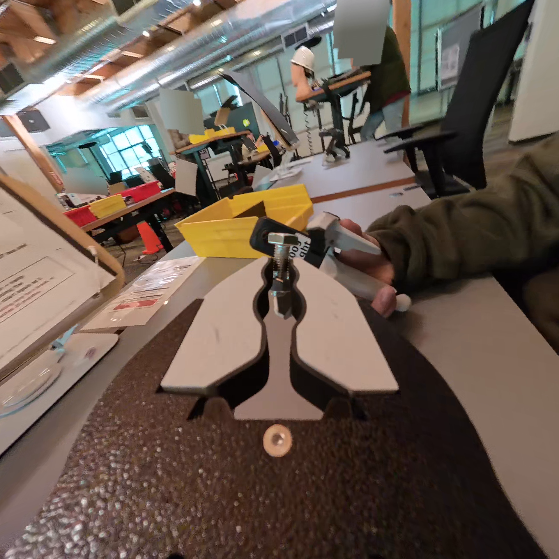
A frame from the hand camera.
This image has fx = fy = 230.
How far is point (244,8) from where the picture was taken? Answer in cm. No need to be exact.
Depth: 432 centimeters.
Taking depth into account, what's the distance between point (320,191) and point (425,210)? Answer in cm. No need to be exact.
Around 58 centimeters, point to point.
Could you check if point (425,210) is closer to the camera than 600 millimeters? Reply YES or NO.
YES
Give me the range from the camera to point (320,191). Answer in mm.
Around 845 millimeters.
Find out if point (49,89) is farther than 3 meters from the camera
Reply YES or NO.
YES
